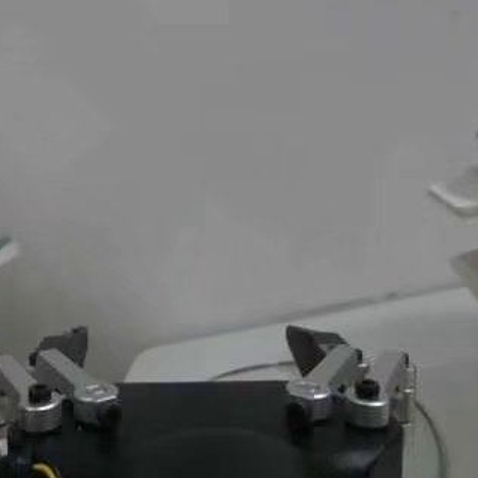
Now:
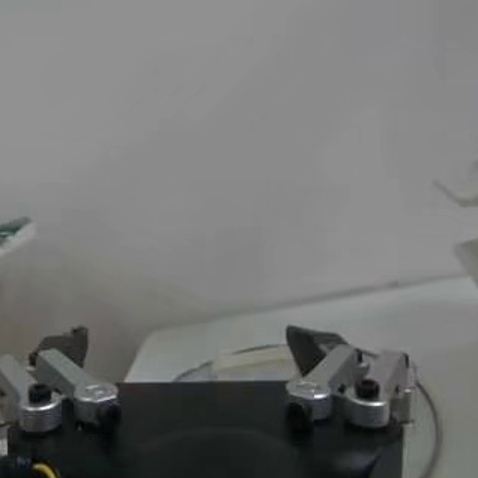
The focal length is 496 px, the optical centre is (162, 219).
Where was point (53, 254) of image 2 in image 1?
[37, 273]
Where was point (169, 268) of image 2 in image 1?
[157, 284]
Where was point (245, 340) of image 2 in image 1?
[237, 359]
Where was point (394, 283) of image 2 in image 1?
[390, 295]
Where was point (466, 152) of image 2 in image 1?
[460, 158]
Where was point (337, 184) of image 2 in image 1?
[328, 193]
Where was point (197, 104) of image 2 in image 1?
[181, 114]
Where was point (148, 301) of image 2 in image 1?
[136, 319]
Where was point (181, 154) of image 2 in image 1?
[166, 166]
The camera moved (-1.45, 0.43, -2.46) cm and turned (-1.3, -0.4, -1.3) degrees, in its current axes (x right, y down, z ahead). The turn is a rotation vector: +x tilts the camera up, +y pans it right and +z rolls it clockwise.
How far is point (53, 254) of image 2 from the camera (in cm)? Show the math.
Same point in image 1: (37, 273)
Lens distortion: small
With the camera's turn undone = (37, 273) rotated by (1.3, 0.4, 1.3) degrees = (40, 259)
Parallax in x = 40 - 53 = -13 px
Pixels from centre = 40 - 162 = -122 px
Depth = (focal length * move right - pixels from centre * move ahead) / parallax = (496 * (-1.45) - (-122) * (-2.46)) / (-13) = (-719.2 - 300.12) / (-13) = -1019.32 / (-13) = 78.4 cm
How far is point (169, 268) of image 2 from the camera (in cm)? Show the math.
Same point in image 1: (157, 284)
Lens distortion: small
With the camera's turn undone = (157, 284) rotated by (1.3, 0.4, 1.3) degrees = (159, 272)
Parallax in x = 159 - 169 = -10 px
Pixels from centre = 159 - 162 = -3 px
Depth = (focal length * move right - pixels from centre * move ahead) / parallax = (496 * (-1.45) - (-3) * (-2.46)) / (-10) = (-719.2 - 7.38) / (-10) = -726.58 / (-10) = 72.7 cm
